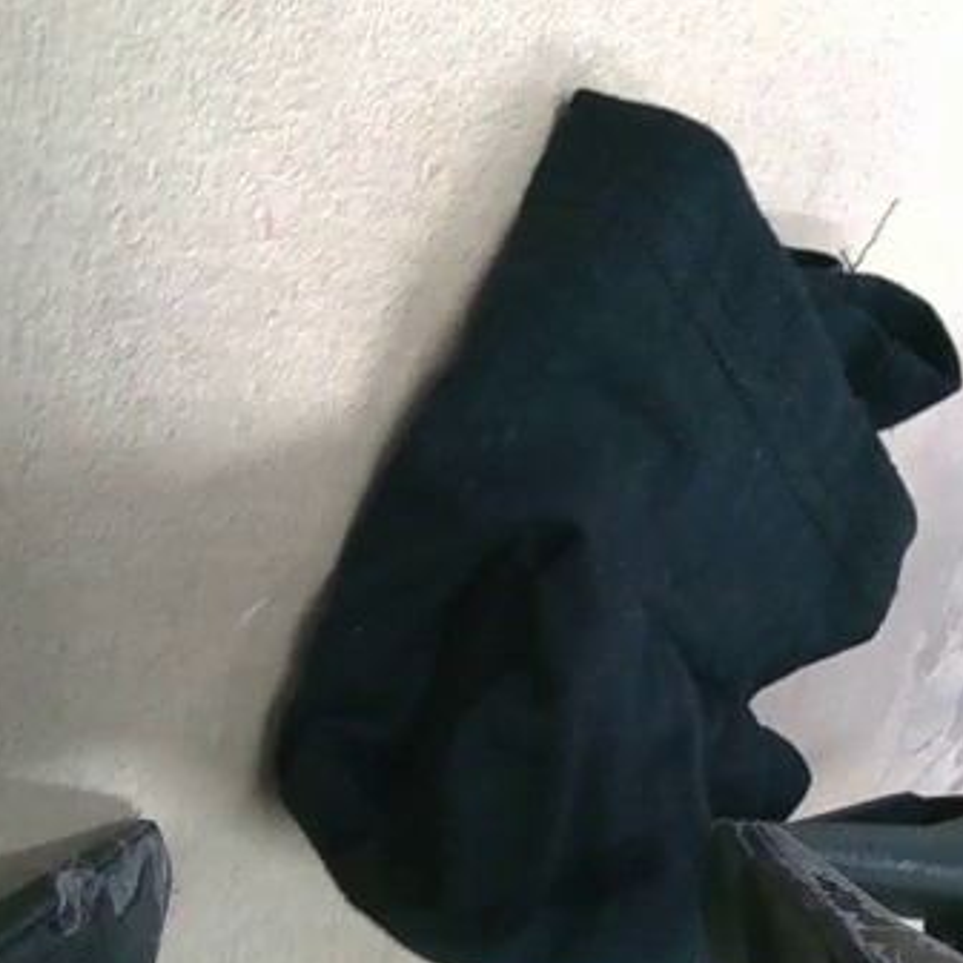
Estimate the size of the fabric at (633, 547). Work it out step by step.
Actual size ~ 10.8 cm
Endpoints: (430, 954), (782, 250)
Size in pixels = sqrt((782 - 430)**2 + (954 - 250)**2) = 787 px
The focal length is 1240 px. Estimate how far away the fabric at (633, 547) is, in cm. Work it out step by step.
Distance from the camera = focal length * actual size / size in pixels = 1240 * 10.8 / 787 = 17.0 cm
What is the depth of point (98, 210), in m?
0.118
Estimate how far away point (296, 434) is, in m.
0.145
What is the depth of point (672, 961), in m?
0.175
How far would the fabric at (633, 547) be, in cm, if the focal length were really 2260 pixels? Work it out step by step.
Distance from the camera = focal length * actual size / size in pixels = 2260 * 10.8 / 787 = 31.0 cm
